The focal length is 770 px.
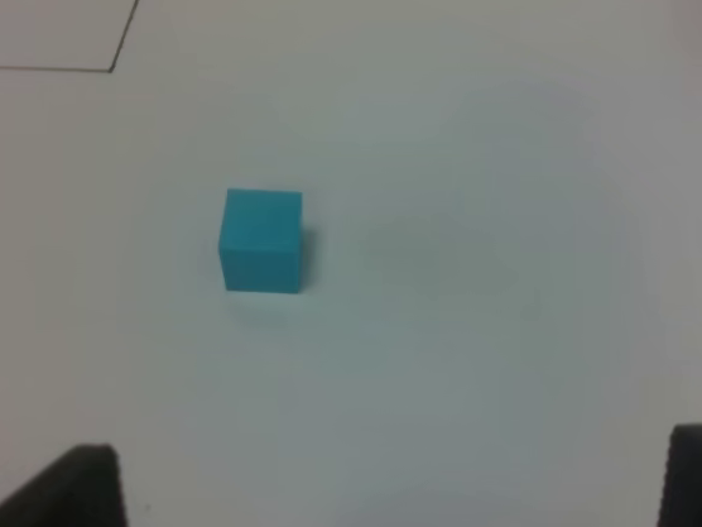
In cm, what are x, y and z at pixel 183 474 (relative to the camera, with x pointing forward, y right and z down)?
(35.5, -7.7, 9.7)

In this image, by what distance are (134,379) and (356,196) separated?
6.65 inches

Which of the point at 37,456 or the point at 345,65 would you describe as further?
the point at 345,65

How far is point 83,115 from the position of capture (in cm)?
50.0

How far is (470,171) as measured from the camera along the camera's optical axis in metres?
0.482

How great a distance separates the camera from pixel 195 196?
460 mm

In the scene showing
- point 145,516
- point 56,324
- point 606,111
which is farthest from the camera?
point 606,111

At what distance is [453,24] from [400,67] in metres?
0.066

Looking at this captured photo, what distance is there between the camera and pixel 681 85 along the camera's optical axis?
21.25 inches

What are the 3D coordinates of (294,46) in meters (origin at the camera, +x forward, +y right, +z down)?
(0.551, -0.040, -0.154)

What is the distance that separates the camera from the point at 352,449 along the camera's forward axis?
14.37 inches

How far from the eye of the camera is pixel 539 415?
37.9cm

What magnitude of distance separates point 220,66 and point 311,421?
27.6cm

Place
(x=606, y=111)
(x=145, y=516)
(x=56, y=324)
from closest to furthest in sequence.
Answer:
(x=145, y=516) → (x=56, y=324) → (x=606, y=111)

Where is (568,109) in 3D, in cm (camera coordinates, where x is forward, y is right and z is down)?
(52.1, 14.7, -10.4)

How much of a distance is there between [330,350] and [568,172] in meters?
0.199

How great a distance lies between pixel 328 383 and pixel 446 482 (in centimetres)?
7.5

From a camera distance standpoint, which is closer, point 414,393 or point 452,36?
point 414,393

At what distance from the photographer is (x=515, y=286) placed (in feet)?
1.404

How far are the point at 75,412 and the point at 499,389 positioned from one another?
0.208 m

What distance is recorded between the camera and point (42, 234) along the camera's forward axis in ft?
1.439

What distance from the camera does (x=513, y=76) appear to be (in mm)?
540

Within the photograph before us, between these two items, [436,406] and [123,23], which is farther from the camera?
[123,23]
